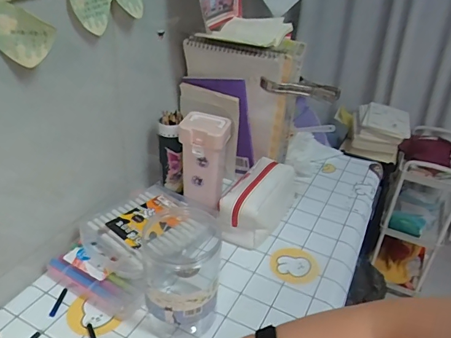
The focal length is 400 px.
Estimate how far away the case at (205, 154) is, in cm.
73.1
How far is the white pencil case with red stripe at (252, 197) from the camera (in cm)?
73.0
